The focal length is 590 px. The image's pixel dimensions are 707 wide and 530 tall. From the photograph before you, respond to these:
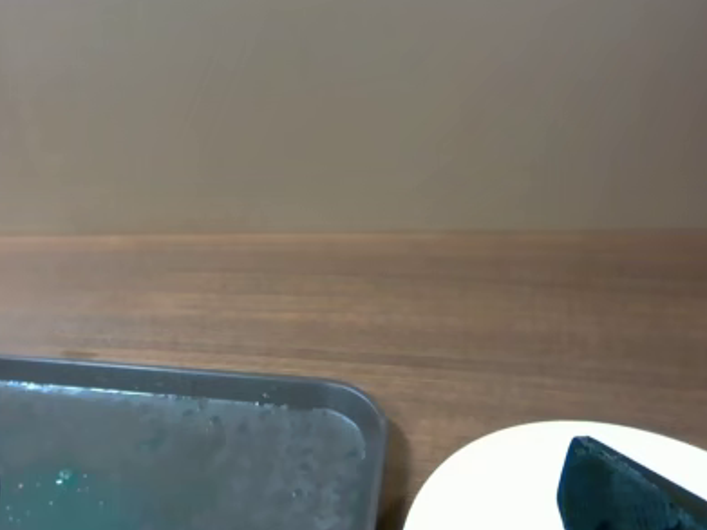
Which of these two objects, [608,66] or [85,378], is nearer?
[85,378]

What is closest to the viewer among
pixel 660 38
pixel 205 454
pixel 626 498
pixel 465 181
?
pixel 626 498

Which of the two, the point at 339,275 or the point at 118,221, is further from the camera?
the point at 118,221

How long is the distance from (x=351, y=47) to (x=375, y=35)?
0.02 metres

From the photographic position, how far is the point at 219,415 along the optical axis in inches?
15.15

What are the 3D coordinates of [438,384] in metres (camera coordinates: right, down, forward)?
(0.056, 0.080, 0.408)

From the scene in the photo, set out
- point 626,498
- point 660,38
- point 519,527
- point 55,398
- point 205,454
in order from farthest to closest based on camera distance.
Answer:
point 660,38, point 55,398, point 205,454, point 519,527, point 626,498

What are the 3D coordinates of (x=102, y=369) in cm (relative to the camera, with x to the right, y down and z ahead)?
(-18.4, 7.7, 41.2)

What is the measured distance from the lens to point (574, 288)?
20.18 inches

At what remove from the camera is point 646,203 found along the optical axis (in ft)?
1.90

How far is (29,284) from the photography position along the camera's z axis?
22.64 inches

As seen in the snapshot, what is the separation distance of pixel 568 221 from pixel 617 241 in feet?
0.15

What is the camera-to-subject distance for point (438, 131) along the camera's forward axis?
0.57 metres

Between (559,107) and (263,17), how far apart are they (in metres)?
0.28

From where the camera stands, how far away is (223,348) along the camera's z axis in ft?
1.50

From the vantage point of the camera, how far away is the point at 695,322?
459 millimetres

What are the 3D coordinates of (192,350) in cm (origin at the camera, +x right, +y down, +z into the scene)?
(-12.9, 6.8, 45.8)

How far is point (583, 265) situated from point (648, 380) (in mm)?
163

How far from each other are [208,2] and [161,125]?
5.35 inches

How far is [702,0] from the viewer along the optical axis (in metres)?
0.50

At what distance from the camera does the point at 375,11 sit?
0.52 metres

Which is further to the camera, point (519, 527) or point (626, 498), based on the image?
point (519, 527)

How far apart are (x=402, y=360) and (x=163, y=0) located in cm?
40.2
